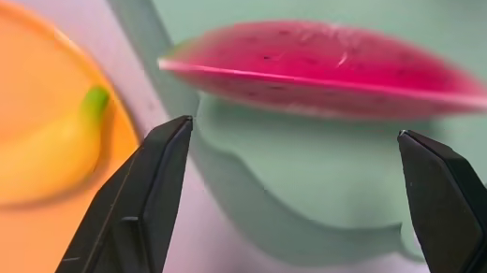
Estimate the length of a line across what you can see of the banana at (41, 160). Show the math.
Physical size: about 3.6 cm
Opposite edges: (28, 133), (58, 194)
Size in the image = sqrt((58 - 28)^2 + (194 - 133)^2) = 68 px
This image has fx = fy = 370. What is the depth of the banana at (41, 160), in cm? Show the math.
Distance from the camera = focal length * physical size / size in the image = 370 * 3.6 / 68 = 19.6 cm
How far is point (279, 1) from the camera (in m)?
0.192
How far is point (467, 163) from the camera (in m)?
0.099
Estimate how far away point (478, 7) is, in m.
0.185
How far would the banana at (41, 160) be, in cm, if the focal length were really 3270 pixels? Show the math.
Distance from the camera = focal length * physical size / size in the image = 3270 * 3.6 / 68 = 173.1 cm
